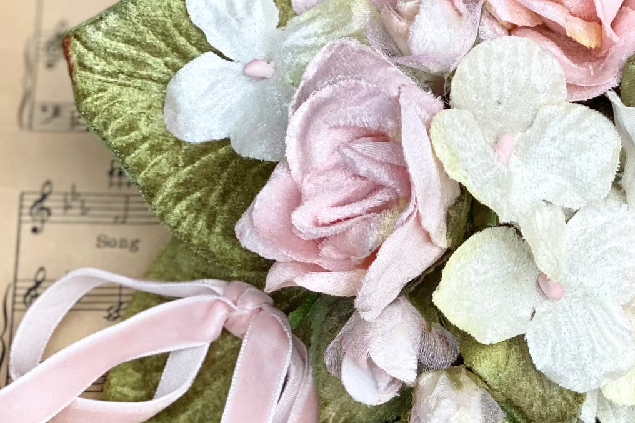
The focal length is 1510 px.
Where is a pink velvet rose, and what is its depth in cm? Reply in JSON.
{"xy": [353, 184], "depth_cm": 32.5}
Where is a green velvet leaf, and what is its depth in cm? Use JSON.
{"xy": [135, 112], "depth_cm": 36.3}
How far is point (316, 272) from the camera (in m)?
0.337
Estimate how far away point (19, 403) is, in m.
0.383
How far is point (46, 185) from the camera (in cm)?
44.1
